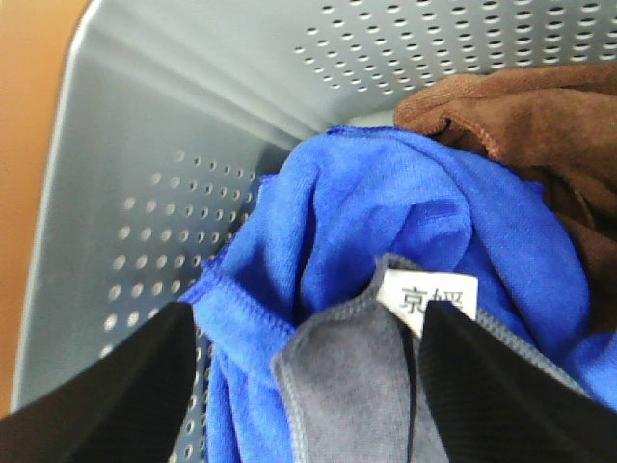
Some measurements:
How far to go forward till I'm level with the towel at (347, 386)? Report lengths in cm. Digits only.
3.2
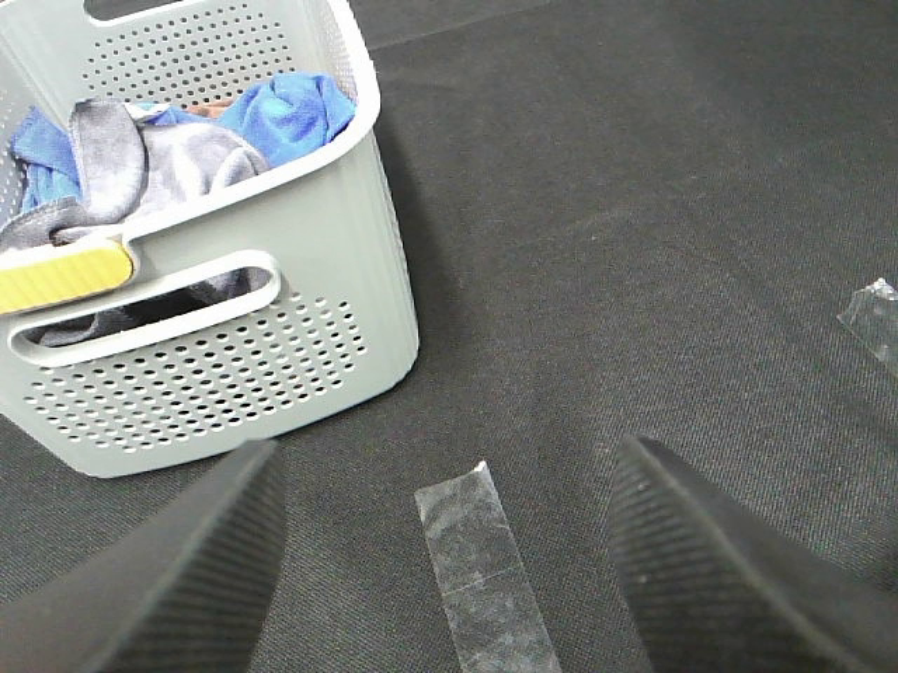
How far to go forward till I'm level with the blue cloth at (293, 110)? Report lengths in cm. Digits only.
42.7
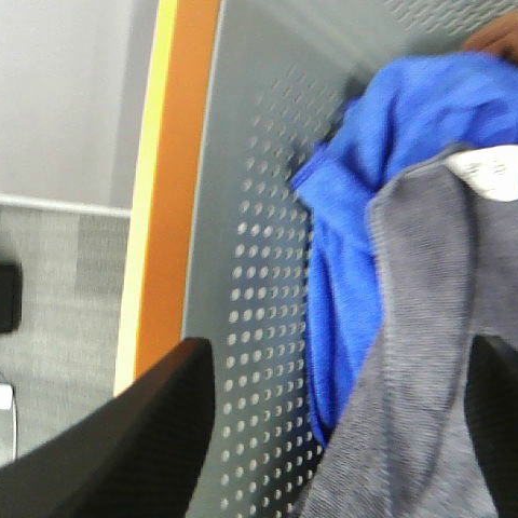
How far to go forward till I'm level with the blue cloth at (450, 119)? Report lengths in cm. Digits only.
16.9
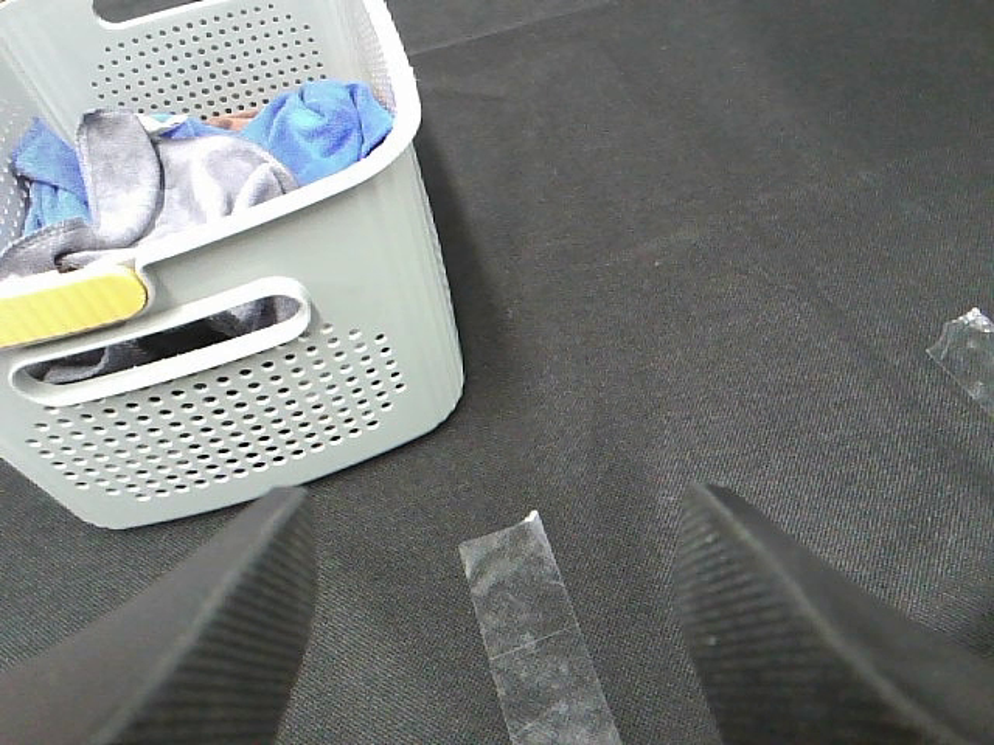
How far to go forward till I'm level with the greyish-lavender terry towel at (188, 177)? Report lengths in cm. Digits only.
39.5
